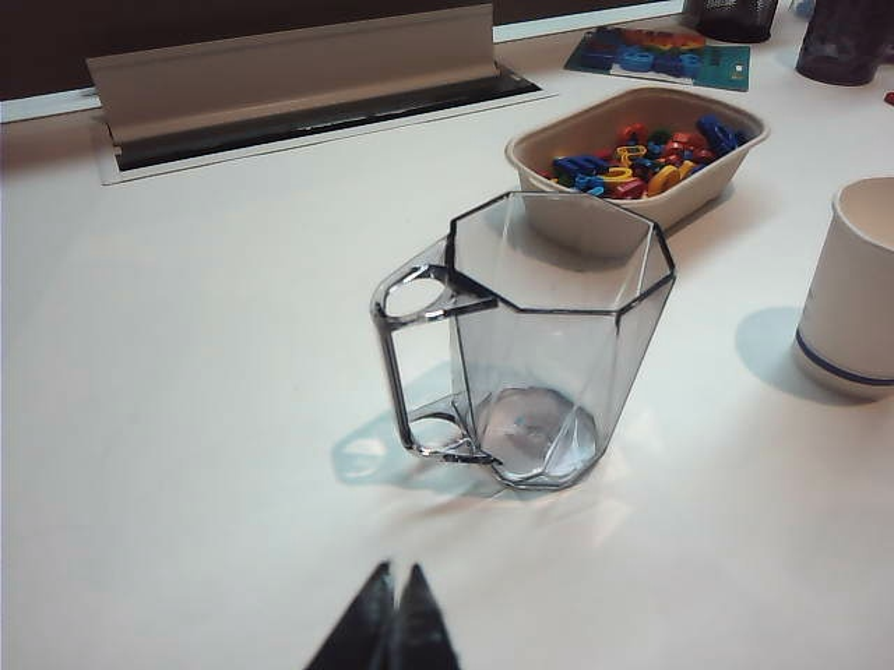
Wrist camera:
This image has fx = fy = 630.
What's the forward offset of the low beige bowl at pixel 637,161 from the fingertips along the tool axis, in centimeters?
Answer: 38.1
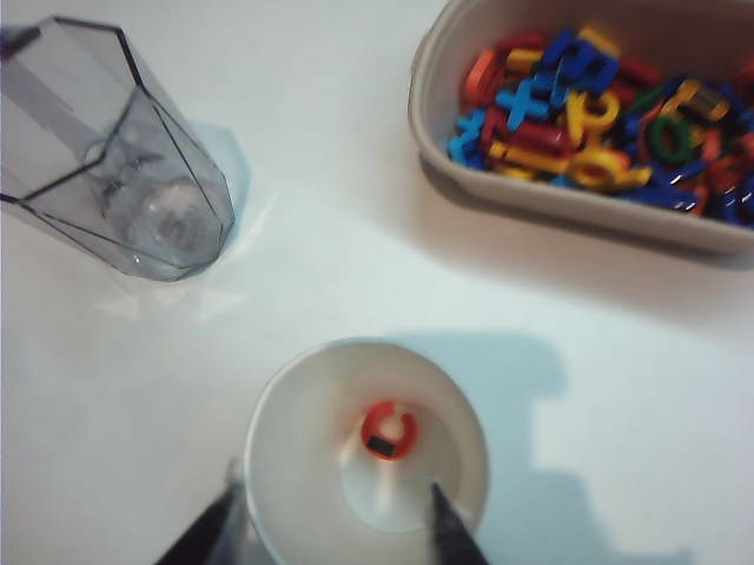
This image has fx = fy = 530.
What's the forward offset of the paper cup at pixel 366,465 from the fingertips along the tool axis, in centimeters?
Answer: 9.4
